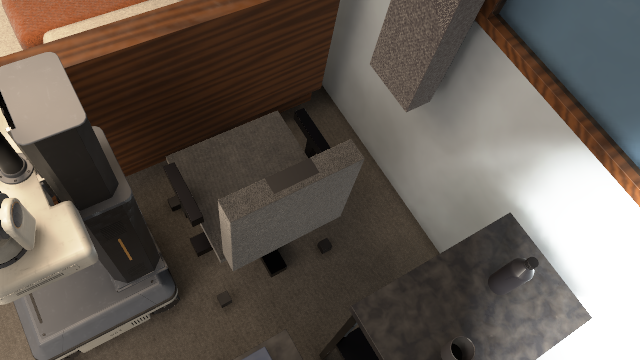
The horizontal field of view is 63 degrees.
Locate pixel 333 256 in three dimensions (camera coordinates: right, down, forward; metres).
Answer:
(0.064, 0.363, 2.465)

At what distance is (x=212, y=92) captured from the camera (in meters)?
2.147

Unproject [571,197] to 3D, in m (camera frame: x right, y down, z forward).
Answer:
(0.796, 0.055, 1.644)

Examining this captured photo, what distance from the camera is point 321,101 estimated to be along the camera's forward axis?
9.398 feet

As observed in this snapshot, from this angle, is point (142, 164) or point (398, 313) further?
point (142, 164)

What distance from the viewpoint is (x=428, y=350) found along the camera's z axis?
148.5 centimetres

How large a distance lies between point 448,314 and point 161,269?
1138 millimetres

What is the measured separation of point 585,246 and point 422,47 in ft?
2.723

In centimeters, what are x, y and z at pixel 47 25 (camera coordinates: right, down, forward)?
(-99.7, -56.5, 190.1)

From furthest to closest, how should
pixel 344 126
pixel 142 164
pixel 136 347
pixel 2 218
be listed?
pixel 344 126 → pixel 142 164 → pixel 136 347 → pixel 2 218

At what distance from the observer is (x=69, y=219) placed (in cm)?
129.2

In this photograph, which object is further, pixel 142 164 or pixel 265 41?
pixel 142 164

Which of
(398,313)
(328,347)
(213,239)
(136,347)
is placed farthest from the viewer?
(136,347)

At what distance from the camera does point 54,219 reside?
128.7cm

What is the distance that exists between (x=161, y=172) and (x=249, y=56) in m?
0.819

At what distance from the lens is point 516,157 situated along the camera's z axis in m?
1.787

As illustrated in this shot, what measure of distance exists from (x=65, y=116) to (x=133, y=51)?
0.638m

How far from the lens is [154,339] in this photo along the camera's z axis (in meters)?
2.193

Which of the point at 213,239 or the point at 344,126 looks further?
the point at 344,126

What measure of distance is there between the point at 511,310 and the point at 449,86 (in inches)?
32.95

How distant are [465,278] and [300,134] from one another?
1.386 metres

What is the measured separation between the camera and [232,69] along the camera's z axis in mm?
2090

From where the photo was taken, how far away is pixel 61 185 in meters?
1.307
